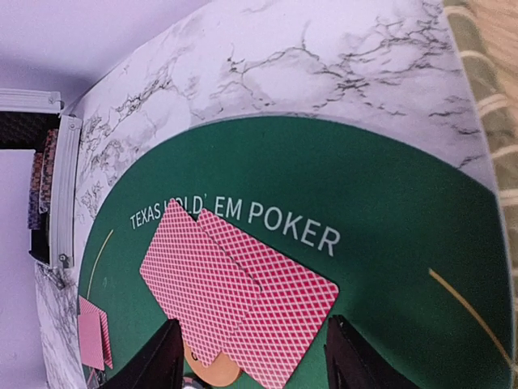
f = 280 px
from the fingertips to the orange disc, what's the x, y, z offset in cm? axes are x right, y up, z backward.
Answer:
(-1.7, -4.7, -3.7)
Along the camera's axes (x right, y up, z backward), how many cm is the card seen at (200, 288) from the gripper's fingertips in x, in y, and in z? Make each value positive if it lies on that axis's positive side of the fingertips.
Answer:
(-3.0, -0.1, -5.4)
